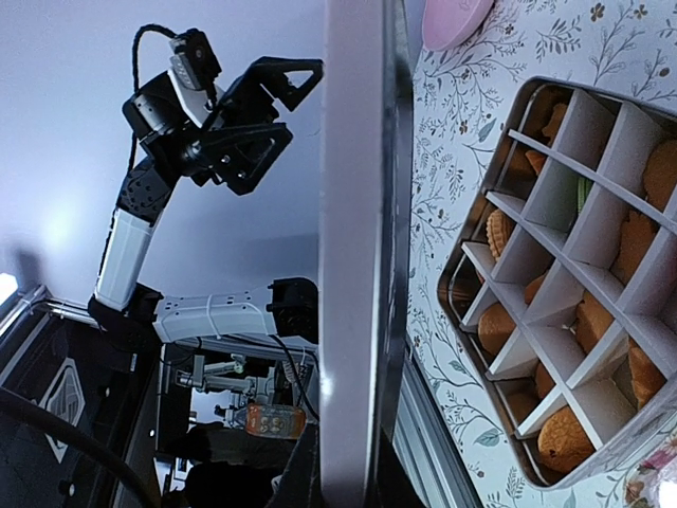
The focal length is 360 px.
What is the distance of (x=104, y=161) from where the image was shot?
1.952ft

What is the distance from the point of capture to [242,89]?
31.6 centimetres

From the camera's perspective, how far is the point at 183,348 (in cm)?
90.5

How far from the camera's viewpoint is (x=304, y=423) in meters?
0.815

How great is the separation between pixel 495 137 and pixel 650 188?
19.9 centimetres

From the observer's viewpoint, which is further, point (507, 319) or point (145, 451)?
point (145, 451)

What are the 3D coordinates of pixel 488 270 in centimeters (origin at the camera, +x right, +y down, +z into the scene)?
(9.9, 1.2, 22.7)

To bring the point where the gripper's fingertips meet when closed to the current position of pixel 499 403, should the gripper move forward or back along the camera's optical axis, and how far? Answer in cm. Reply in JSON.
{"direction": "forward", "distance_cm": 9.3}

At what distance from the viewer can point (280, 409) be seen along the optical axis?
0.816m

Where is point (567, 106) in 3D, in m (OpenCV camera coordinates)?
(0.143, -0.092, 0.184)

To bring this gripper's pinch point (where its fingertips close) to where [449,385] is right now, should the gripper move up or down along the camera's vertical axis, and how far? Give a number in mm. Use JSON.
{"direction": "down", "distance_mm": 76}

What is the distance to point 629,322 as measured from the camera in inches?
4.57

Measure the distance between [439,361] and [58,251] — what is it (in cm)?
81.4

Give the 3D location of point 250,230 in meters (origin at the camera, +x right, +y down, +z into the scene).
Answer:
(-0.181, -0.044, 0.707)

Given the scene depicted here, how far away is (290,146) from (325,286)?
2.080ft

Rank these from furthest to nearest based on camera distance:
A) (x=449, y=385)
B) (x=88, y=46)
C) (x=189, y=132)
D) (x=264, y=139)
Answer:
1. (x=88, y=46)
2. (x=189, y=132)
3. (x=449, y=385)
4. (x=264, y=139)

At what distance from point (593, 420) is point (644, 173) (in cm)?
12.6

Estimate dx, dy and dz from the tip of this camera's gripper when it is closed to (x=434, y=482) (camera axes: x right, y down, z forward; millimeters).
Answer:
(91, 173, 203)

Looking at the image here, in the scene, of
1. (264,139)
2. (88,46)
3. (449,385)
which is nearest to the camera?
(264,139)

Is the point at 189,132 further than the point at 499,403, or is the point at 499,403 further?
the point at 189,132

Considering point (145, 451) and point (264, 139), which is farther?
point (145, 451)

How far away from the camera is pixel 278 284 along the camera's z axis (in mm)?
542

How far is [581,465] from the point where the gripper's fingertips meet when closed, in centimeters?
11.7

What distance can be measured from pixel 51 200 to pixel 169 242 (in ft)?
0.989

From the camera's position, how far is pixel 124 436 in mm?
3655

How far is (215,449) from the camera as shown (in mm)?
2732

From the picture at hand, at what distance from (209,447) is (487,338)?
327.6 cm
